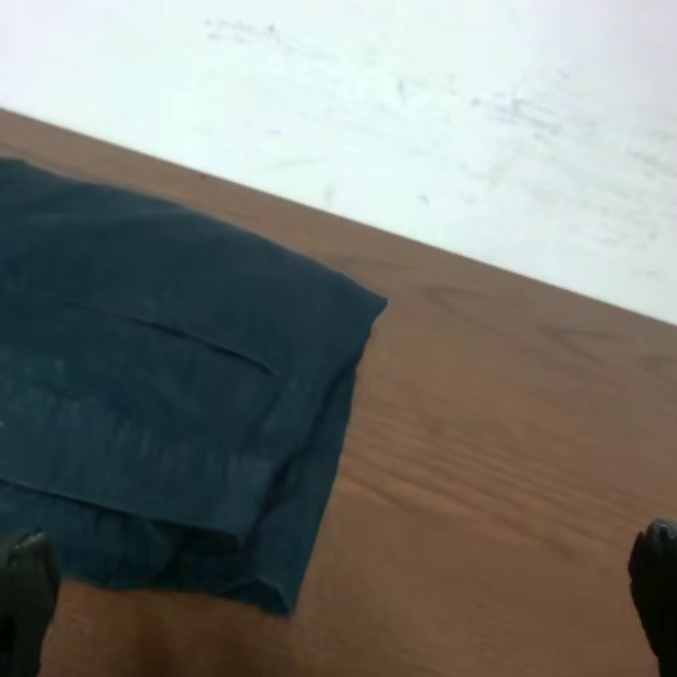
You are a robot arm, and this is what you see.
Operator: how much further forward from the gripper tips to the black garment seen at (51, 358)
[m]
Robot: around 0.17 m
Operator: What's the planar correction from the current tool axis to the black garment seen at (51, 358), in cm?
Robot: 13 cm to the left, 5 cm down
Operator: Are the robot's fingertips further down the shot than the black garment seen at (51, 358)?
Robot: yes
